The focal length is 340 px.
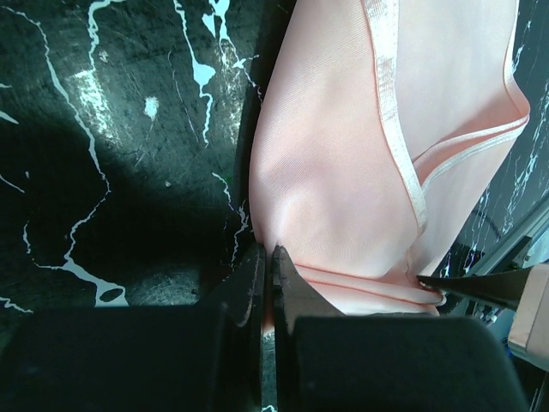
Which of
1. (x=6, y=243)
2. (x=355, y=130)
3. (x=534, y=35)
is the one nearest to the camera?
(x=6, y=243)

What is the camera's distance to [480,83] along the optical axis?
0.752 feet

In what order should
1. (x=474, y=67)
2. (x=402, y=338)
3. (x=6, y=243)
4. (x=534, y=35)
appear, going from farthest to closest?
(x=534, y=35), (x=474, y=67), (x=6, y=243), (x=402, y=338)

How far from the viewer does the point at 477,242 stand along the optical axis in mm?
379

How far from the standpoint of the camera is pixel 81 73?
90 mm

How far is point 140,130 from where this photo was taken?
0.343ft

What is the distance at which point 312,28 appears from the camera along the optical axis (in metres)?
0.124

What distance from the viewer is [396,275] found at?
234 millimetres

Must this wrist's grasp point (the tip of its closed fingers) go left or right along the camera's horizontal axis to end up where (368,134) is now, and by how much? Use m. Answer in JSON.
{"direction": "right", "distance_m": 0.047}

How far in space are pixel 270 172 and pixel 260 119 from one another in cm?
2.1

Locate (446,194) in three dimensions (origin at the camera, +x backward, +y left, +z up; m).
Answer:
(-0.241, -0.124, 0.011)

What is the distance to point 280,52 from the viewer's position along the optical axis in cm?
12.5

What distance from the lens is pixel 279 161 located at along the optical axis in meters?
0.135

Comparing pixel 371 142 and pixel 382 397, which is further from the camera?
pixel 371 142

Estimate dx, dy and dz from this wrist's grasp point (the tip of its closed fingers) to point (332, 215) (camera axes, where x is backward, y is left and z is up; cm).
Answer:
(-1.7, -3.0, 1.6)

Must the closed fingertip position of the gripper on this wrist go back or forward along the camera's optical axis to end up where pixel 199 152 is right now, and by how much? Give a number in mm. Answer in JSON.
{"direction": "back", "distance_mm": 29}

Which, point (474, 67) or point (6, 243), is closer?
point (6, 243)

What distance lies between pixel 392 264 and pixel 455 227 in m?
0.096

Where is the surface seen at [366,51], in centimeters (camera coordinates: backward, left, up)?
(-14.2, -3.9, 6.7)

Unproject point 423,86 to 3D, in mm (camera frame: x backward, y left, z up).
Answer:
(-183, -81, 68)

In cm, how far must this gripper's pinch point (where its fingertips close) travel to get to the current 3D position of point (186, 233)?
4.0

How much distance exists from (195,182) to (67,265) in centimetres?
4.9

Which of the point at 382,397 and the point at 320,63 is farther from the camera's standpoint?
the point at 320,63

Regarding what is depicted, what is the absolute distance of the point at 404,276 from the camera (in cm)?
24.3

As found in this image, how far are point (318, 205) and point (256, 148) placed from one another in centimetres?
4.4

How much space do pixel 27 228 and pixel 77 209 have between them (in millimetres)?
13

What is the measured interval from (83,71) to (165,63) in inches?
0.92
